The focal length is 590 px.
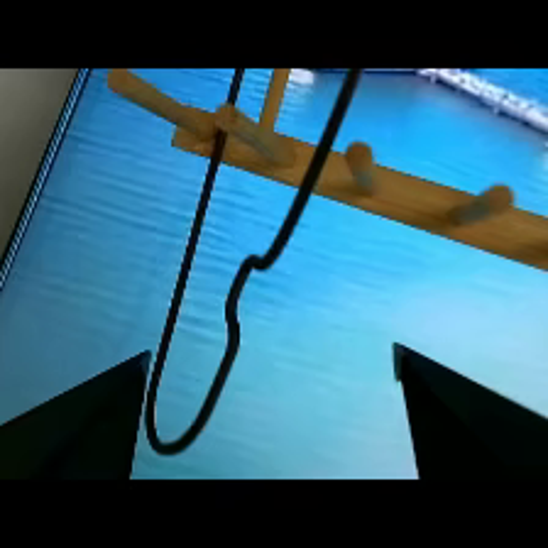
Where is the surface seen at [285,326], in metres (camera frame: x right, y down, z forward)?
(0.014, 0.021, 0.281)

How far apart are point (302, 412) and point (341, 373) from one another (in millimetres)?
27

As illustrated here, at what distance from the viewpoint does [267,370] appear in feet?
0.930

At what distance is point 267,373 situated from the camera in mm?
284

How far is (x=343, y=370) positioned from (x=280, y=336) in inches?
1.34

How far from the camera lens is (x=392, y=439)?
0.270 m

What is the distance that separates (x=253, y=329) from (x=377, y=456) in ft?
0.272

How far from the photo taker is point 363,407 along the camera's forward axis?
0.272 metres

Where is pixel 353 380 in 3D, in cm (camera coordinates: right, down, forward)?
(4.6, 4.5, 27.3)

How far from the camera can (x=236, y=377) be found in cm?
28.8

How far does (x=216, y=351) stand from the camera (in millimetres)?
291

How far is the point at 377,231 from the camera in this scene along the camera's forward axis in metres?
0.272

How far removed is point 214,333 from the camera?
29.1cm

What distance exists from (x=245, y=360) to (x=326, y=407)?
0.044 meters

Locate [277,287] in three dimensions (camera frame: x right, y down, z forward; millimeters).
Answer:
(11, 2, 282)

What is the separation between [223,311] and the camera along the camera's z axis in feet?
0.950
